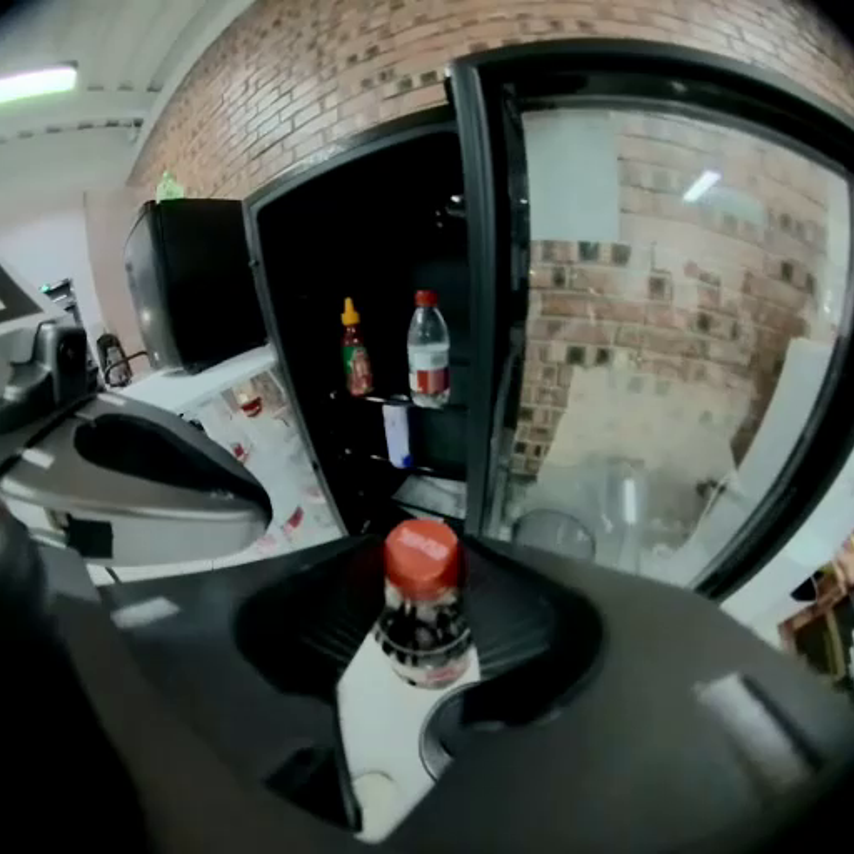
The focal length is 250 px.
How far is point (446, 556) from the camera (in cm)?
9.0
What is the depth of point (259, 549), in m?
0.736
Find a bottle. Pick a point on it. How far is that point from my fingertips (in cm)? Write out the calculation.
Where the fingertips would meet: at (403, 538), depth ~ 10.7 cm
Bottle: at (429, 339), depth ~ 36.0 cm
Forward = object depth - fingertip depth = 36.0 - 10.7 = 25.3 cm
Right of the fingertips ~ 2.2 cm
Down from the fingertips ~ -17.2 cm
Straight-line distance = sqrt(forward**2 + right**2 + down**2) = sqrt(25.3**2 + 2.2**2 + (-17.2)**2) = 30.7 cm
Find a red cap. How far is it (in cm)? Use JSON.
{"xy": [422, 547], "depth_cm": 9.1}
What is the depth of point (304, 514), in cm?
86.2
